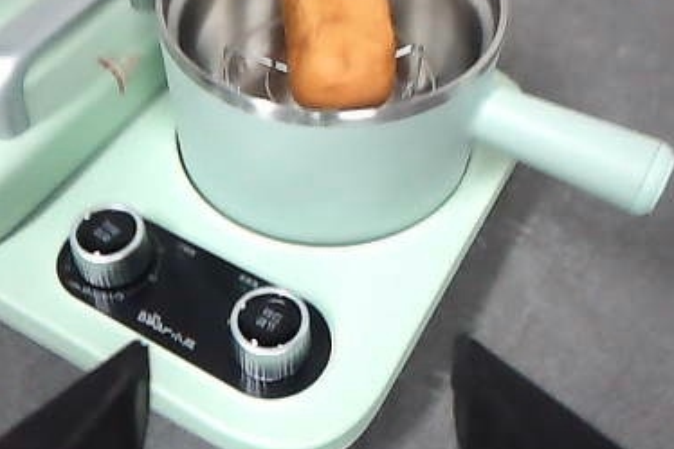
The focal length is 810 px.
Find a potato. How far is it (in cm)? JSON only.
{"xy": [337, 33], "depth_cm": 35.6}
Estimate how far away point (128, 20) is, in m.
0.43
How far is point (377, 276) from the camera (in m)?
0.37
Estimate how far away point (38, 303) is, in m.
0.36
